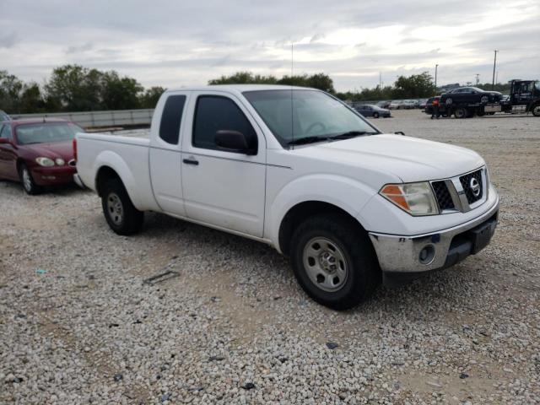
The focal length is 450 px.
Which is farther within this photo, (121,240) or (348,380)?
(121,240)

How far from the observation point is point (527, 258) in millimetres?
4762

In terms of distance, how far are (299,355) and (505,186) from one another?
6315 mm

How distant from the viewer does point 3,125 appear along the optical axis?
1055 centimetres

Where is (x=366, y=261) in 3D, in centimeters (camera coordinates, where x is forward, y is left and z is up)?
(352, -75, -46)

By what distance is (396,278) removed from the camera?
346 centimetres

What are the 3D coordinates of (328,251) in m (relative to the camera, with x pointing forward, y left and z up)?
(3.77, -0.49, -0.40)

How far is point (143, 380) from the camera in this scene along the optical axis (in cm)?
308

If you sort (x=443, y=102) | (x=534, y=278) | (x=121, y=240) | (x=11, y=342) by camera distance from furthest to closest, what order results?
1. (x=443, y=102)
2. (x=121, y=240)
3. (x=534, y=278)
4. (x=11, y=342)

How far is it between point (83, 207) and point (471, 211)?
6680mm

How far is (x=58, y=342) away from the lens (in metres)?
3.57

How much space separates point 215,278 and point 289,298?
0.91 metres

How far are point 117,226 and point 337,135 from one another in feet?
11.1

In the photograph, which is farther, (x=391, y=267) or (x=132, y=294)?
(x=132, y=294)

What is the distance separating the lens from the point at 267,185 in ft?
13.5

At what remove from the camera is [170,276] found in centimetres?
479

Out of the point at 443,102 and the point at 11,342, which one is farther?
the point at 443,102

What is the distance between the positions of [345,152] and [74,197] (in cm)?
681

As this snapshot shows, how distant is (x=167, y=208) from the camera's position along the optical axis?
17.5 feet

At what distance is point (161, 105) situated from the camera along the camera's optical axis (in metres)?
5.32

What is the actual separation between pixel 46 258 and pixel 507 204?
6.44 m

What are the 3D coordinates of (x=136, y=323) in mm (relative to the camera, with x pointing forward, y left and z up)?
(3805, 1124, -1018)

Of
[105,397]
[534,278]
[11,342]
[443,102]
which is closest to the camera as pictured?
[105,397]
